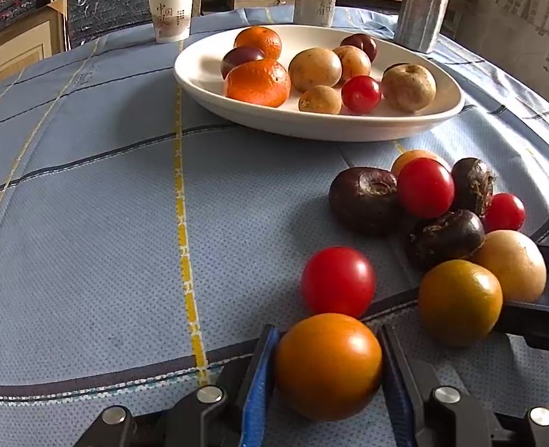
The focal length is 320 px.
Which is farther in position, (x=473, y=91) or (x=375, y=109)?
(x=473, y=91)

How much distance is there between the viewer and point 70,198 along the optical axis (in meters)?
0.18

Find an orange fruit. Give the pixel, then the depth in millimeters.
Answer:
[329,365], 85 millimeters

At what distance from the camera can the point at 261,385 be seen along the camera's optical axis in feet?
0.28

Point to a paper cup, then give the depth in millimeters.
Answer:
(170, 14), 377 millimeters

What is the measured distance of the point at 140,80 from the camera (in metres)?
0.31

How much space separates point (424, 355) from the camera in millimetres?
117

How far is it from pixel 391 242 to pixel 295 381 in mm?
98

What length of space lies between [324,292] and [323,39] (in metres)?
0.34

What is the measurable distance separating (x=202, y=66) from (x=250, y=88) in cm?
10.8

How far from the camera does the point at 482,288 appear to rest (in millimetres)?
102

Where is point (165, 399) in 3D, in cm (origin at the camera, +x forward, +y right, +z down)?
(10.7, -4.5, 6.6)

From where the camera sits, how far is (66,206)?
0.18 metres

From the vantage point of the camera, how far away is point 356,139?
0.637 feet

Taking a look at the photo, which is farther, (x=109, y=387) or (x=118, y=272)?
(x=118, y=272)

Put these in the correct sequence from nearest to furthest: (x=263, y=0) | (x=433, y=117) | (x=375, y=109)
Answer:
(x=433, y=117) < (x=375, y=109) < (x=263, y=0)

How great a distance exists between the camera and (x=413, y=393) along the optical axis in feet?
0.23

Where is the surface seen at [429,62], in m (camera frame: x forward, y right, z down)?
(0.286, 0.156, -0.177)

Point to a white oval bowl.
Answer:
(206,83)

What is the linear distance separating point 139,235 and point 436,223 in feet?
0.49

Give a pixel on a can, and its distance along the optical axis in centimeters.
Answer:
(314, 9), 42.7 centimeters
